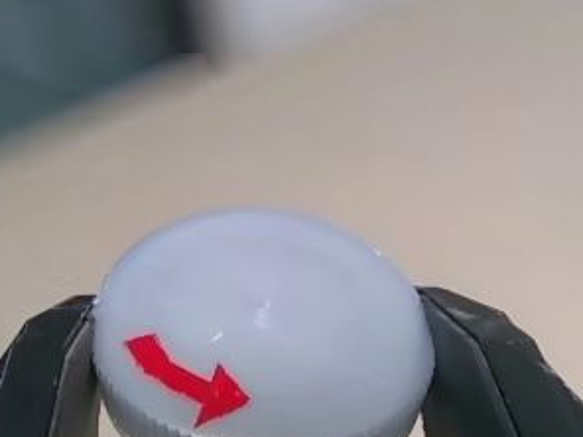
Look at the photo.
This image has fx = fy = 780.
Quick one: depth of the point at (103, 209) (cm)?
Approx. 70 cm
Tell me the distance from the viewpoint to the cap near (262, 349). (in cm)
Approx. 12 cm
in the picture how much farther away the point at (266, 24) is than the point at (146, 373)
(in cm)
Approx. 154 cm
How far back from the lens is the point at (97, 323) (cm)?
Approx. 12 cm
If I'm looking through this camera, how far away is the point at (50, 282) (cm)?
Approx. 59 cm
